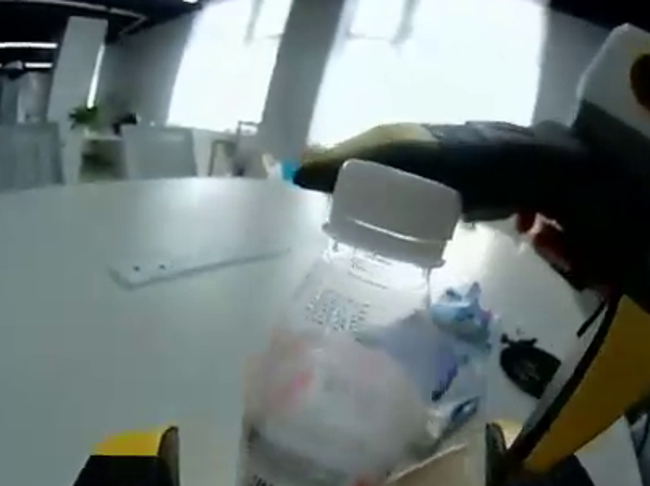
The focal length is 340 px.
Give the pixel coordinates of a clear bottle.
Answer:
(330, 404)

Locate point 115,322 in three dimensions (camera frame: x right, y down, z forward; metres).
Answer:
(-0.194, 0.068, 0.269)

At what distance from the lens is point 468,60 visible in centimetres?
220.5

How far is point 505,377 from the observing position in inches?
13.05

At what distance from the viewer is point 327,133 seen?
2908 millimetres

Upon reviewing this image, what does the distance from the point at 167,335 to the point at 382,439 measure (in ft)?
0.82

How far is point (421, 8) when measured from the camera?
2299 millimetres

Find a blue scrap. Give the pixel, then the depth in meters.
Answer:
(460, 315), 0.399 meters

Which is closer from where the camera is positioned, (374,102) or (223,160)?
(374,102)

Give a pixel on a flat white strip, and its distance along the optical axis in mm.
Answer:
[196, 265], 427 mm

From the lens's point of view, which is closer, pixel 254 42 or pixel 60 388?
pixel 60 388

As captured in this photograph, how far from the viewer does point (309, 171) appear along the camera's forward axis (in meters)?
0.12

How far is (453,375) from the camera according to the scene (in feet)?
1.00

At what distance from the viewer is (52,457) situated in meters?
0.12

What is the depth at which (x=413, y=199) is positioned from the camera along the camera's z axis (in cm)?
7.6

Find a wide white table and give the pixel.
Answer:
[15, 323]

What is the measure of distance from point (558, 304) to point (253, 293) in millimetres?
713

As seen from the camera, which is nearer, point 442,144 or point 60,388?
point 442,144

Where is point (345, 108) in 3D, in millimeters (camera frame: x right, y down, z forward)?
(173, -1157, 2795)

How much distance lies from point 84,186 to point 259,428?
0.86m

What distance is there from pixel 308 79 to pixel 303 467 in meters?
3.23
